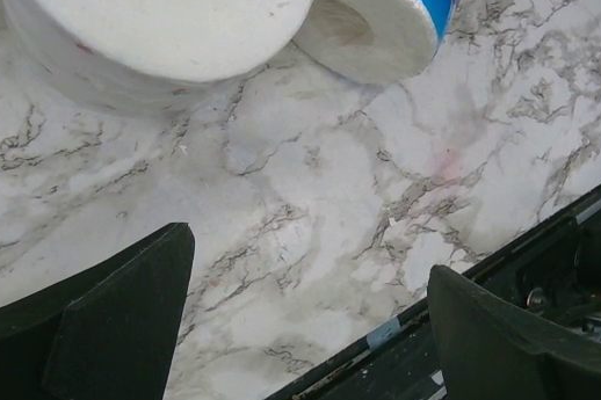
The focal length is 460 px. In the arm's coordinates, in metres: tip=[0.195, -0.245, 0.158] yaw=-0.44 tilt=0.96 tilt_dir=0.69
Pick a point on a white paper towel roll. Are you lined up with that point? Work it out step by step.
White paper towel roll: pixel (132, 22)
Where the gripper would land if lowered vertically: (188, 241)
Offset right in the image: about -0.048 m
Offset up in the image: about 0.083 m
Image right, in the arm's axes = (cos(yaw), sin(yaw)) = (cos(-0.44), sin(-0.44)) = (0.905, -0.426)
Image up, in the arm's axes = (-sin(yaw), cos(yaw)) = (0.426, 0.905)
Move = offset right * image right + offset up * image up = -0.048 * (0.905, -0.426) + 0.083 * (0.426, 0.905) = (-0.008, 0.096) m
Target = tip + move = (0.195, -0.245) + (-0.008, 0.096) = (0.187, -0.149) m
Distance to move = sqrt((-0.008)^2 + 0.096^2) = 0.096 m
Lined up (within 0.02 m)? 0.096 >= 0.02, so no
